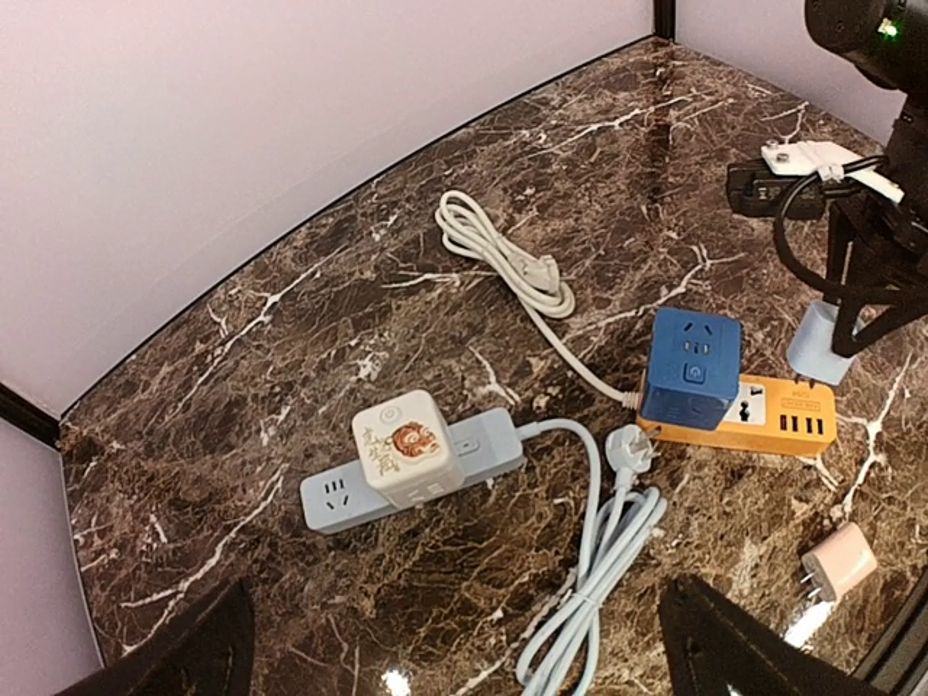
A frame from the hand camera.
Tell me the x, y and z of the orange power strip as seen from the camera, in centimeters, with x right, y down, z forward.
(23.7, 4.9, 30.7)
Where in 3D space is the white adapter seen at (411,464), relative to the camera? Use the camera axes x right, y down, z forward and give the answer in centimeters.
(-2.5, 7.0, 29.8)
